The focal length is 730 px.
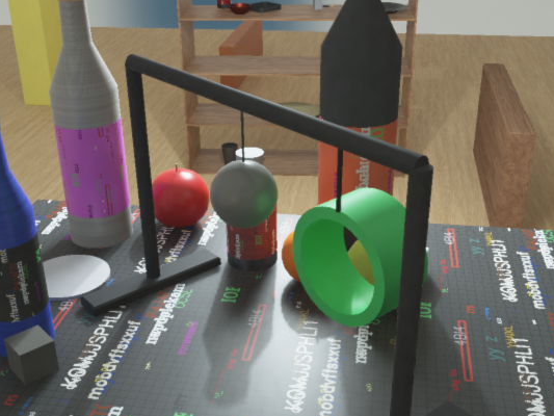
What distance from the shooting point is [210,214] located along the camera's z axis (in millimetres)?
957

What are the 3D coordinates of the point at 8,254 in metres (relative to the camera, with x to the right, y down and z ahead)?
(-0.236, 0.041, 0.641)

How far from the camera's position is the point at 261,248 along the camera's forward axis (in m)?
0.81

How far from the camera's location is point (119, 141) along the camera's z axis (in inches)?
33.36

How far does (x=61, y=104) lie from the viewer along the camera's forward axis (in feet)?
2.64

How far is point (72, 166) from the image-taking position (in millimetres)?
835

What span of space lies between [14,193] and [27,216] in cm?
2.4

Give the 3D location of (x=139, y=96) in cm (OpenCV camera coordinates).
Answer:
(-13.1, -10.7, 70.3)

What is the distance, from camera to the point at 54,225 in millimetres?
934

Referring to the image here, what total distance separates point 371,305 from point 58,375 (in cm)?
30.8

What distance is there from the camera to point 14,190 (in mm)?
637

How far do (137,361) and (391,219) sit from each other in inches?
11.49

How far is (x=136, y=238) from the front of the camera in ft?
2.95

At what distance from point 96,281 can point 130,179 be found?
209.0cm

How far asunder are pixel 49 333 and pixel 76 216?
0.649 feet

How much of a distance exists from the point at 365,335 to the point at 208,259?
8.22 inches

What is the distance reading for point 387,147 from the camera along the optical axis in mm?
468

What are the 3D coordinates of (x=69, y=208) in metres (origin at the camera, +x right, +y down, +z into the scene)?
(-0.247, 0.001, 0.869)
